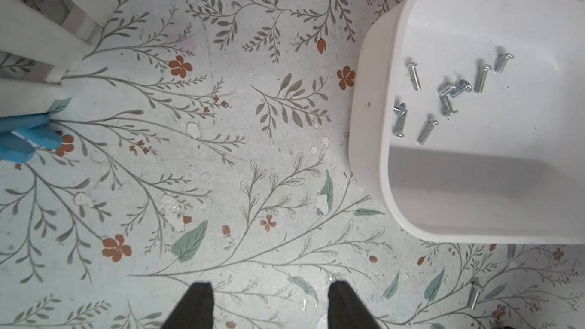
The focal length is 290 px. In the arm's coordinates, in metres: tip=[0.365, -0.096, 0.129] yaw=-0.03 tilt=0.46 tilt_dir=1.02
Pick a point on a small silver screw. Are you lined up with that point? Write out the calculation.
Small silver screw: pixel (505, 57)
Spot straight below the gripper: (236, 193)
Offset right in the picture ~ 0.237 m
Offset up in the picture ~ 0.101 m
Picture right, in the arm's axes = (cos(yaw), sin(yaw)) = (cos(-0.03), sin(-0.03)) = (1.000, -0.030)
Picture up, in the arm's axes = (-sin(yaw), cos(yaw)) = (0.030, 1.000)
Move = offset right * picture right + offset up * picture up = 0.237 * (1.000, -0.030) + 0.101 * (0.030, 1.000) = (0.240, 0.094) m
Goal = tip + move = (0.365, -0.096) + (0.240, 0.094) = (0.605, -0.002) m
Length of the move = sqrt(0.240**2 + 0.094**2) = 0.258 m
Lined up (within 0.02 m)? 0.258 >= 0.02, so no
